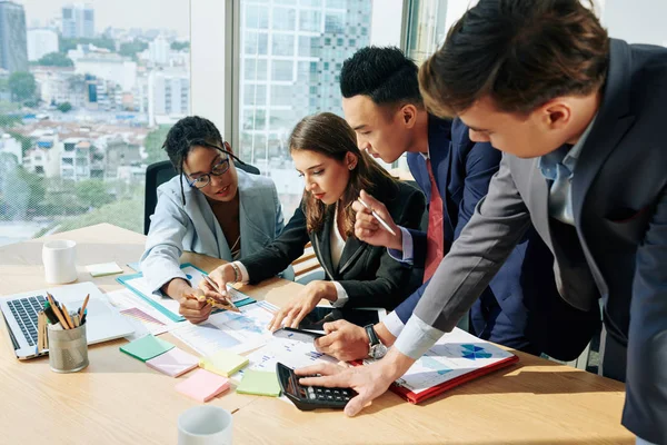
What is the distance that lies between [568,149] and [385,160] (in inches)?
29.3

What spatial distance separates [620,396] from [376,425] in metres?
0.53

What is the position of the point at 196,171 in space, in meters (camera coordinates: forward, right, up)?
(1.90, -0.48, 0.18)

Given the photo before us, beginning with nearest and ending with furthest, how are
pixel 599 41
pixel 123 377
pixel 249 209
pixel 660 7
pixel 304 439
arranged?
pixel 599 41
pixel 304 439
pixel 123 377
pixel 249 209
pixel 660 7

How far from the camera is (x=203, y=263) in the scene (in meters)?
1.89

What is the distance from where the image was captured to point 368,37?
3.76 meters

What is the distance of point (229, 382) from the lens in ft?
3.74

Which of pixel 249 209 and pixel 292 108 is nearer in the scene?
pixel 249 209

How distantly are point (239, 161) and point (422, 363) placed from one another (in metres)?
1.26

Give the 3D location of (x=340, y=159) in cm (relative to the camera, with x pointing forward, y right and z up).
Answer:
(180, 2, 21)

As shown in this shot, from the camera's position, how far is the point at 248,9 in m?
3.11

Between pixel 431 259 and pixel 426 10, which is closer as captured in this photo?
pixel 431 259

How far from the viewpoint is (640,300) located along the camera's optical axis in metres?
0.82

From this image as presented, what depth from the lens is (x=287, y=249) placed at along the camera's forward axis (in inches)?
75.0

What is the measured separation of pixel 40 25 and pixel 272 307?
1.84m

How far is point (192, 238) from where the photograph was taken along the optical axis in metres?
2.02

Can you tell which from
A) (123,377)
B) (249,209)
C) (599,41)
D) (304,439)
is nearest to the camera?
(599,41)

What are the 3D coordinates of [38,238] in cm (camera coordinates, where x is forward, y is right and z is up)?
(206, -112, -6)

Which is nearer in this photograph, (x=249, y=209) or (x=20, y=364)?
(x=20, y=364)

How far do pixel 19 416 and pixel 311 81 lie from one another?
2.81 m

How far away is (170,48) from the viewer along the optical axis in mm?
3027

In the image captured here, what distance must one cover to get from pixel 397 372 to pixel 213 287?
0.67 m

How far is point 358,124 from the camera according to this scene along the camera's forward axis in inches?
61.3
